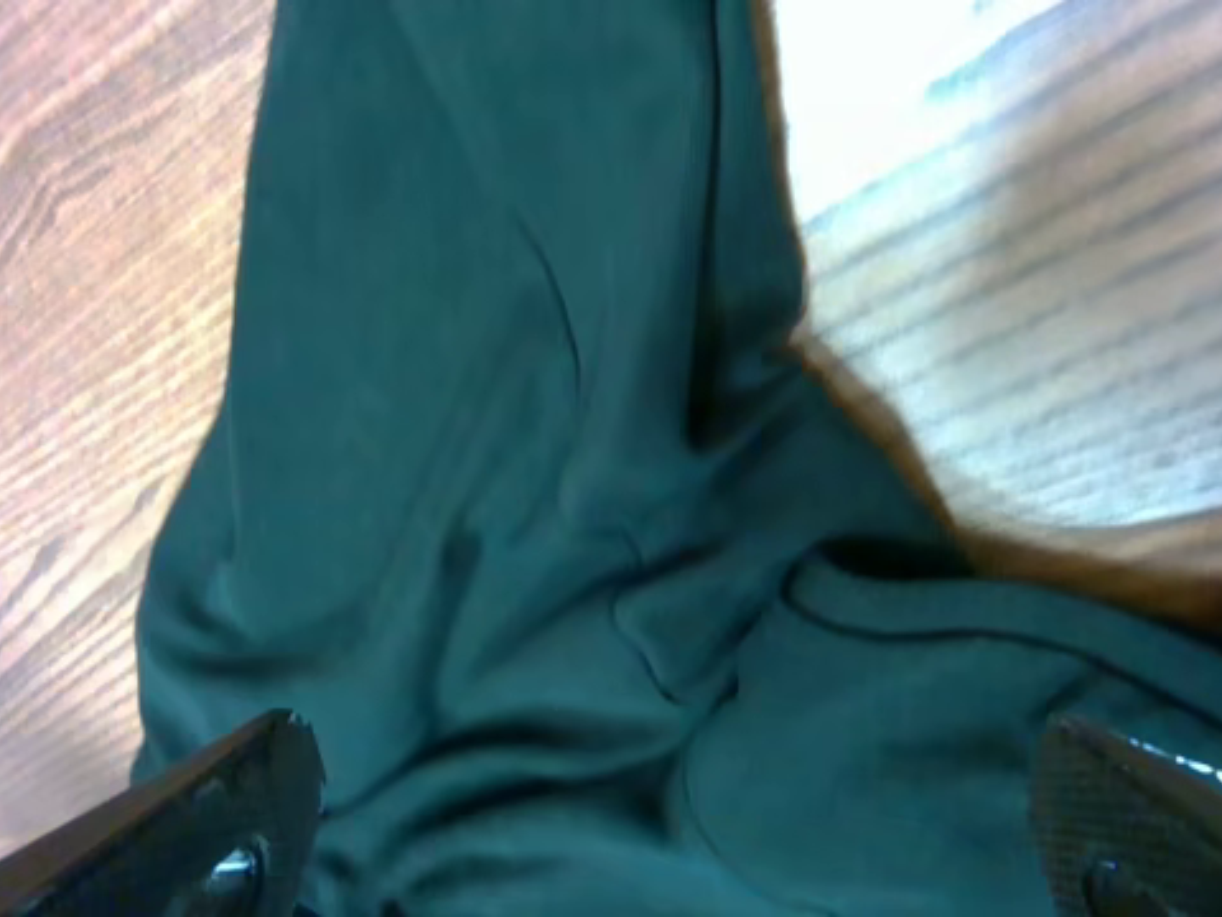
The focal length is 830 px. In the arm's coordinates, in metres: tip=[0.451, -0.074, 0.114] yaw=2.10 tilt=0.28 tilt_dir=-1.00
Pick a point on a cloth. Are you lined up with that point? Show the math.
Cloth: at (546, 548)
Where the gripper would land: (812, 397)
Error right in the picture ≈ -0.072 m
Error up in the picture ≈ -0.053 m
Picture right, in the arm's axes = (cos(yaw), sin(yaw)) = (cos(2.10), sin(2.10)) = (-0.505, 0.863)
Picture up, in the arm's axes = (-sin(yaw), cos(yaw)) = (-0.863, -0.505)
Move = error right × picture right + error up × picture up = -0.072 × (-0.505, 0.863) + (-0.053) × (-0.863, -0.505) = (0.082, -0.035) m
Target = tip + move = (0.451, -0.074) + (0.082, -0.035) = (0.533, -0.109) m
Length of the move = √(0.082² + (-0.035)²) = 0.089 m
Lined up (within 0.02 m)? 0.089 ≥ 0.02, so no
